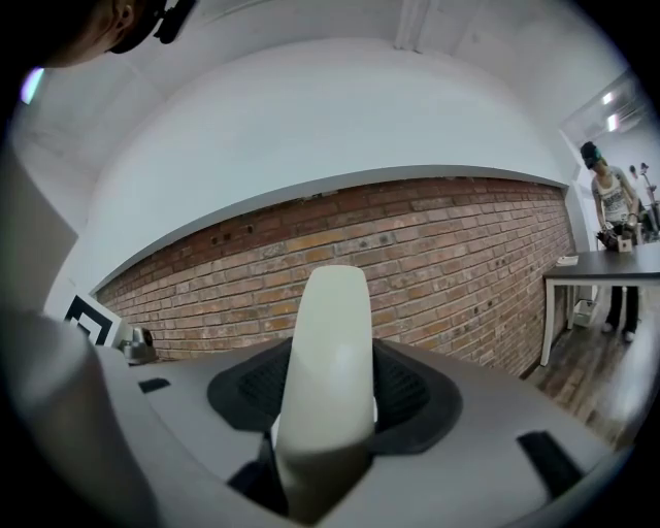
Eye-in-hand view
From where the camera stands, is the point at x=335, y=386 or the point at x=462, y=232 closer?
The point at x=335, y=386.
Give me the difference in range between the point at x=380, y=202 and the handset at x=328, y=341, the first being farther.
About 53.8 cm.
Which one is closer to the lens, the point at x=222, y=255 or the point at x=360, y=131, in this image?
The point at x=360, y=131.
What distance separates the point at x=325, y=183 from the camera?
About 51.6 cm.
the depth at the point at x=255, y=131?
About 51.1 cm.
